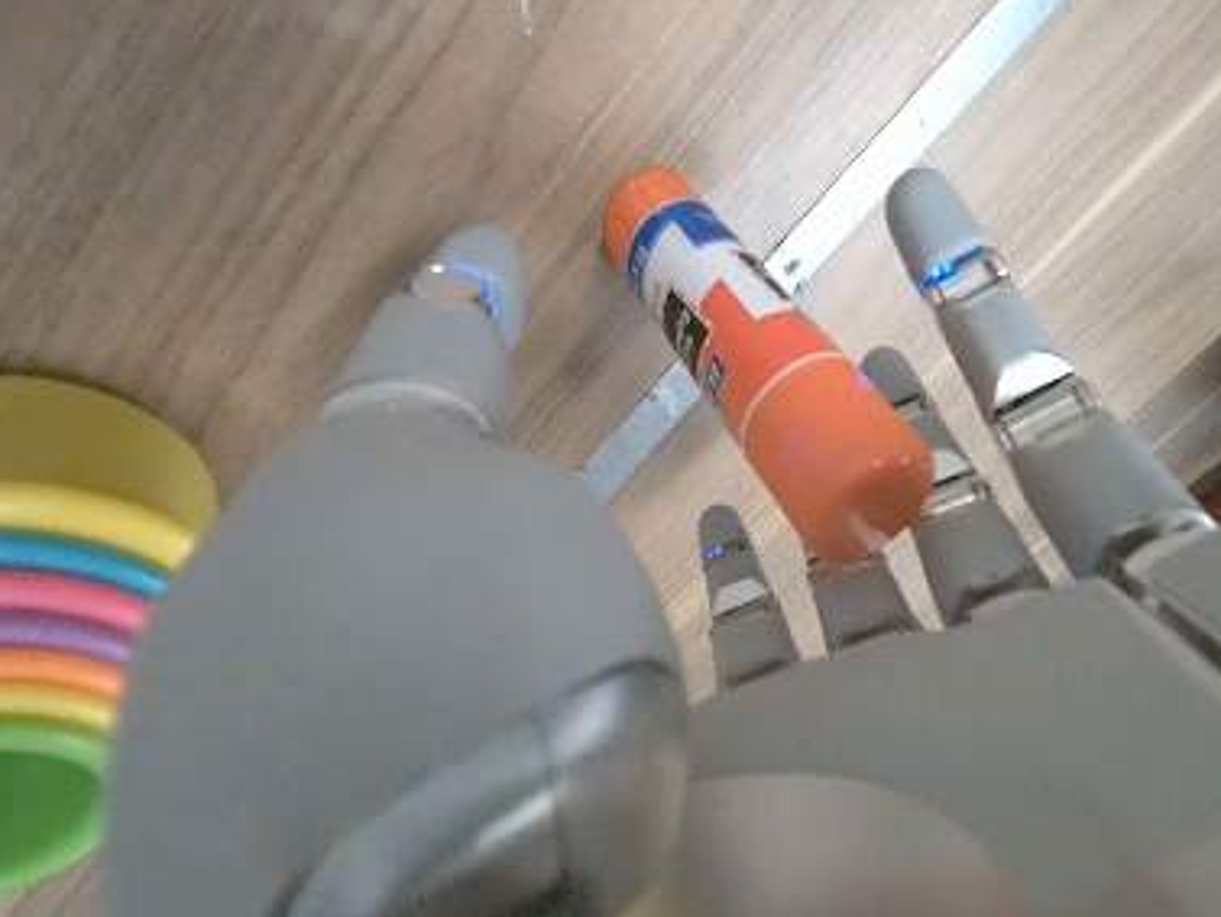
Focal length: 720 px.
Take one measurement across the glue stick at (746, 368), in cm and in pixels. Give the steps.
True span ≈ 2.4 cm
Edges: (708, 395), (809, 325)
Span in the image = √((809 − 708)² + (395 − 325)²) = 123 px
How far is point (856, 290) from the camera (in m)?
0.242
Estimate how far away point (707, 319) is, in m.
0.148
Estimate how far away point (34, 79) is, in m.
0.123
